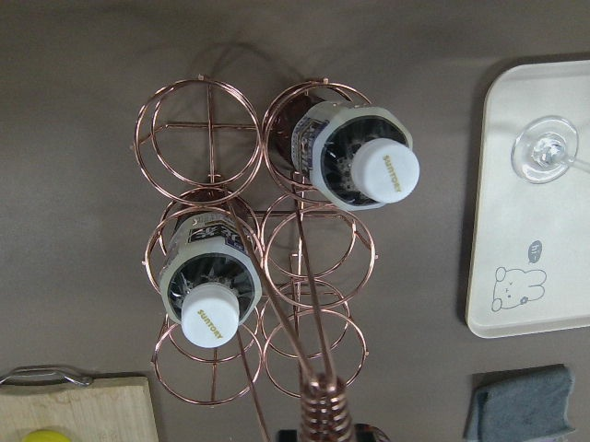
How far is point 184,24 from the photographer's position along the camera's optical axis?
1.197ft

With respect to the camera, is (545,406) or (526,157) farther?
(545,406)

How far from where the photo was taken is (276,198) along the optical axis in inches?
16.91

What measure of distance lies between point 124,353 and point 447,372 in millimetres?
386

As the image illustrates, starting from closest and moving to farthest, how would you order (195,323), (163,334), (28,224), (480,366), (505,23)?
1. (195,323)
2. (505,23)
3. (28,224)
4. (163,334)
5. (480,366)

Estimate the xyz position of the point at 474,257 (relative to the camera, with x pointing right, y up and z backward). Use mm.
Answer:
(196, -37, -470)

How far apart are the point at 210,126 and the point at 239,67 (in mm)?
58

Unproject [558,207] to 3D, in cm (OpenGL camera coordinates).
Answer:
(28.5, 1.7, -46.4)

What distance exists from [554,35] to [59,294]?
548 millimetres

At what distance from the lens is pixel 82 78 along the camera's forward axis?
1.223 feet

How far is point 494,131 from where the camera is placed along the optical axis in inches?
16.72

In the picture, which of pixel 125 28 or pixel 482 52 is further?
pixel 482 52

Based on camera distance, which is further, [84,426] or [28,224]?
[84,426]

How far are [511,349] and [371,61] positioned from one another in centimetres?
39.0

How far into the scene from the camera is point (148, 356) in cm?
48.3

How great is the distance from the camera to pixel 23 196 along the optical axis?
1.327 feet

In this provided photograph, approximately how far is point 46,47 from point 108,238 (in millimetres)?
178

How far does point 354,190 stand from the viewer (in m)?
0.237

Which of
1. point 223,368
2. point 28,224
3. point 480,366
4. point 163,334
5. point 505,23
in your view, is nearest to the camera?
point 505,23

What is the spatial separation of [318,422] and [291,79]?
1.004 ft

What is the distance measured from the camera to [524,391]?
1.791ft

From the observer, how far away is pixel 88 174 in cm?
40.3

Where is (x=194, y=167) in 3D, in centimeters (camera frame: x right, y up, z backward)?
(-9.7, 5.4, -41.0)
